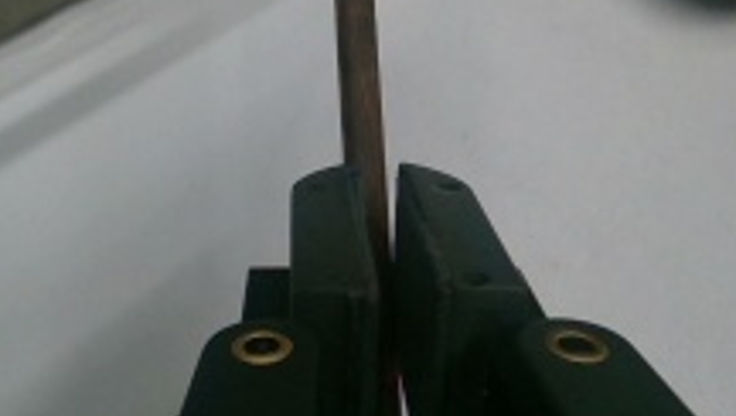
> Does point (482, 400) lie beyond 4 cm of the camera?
yes
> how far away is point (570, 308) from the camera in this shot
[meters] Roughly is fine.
~0.18 m
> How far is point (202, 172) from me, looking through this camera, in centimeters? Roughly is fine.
~18 cm
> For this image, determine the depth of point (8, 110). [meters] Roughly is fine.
~0.17 m
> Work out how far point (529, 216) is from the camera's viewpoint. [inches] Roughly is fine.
~7 in
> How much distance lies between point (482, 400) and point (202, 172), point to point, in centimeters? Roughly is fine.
~11 cm
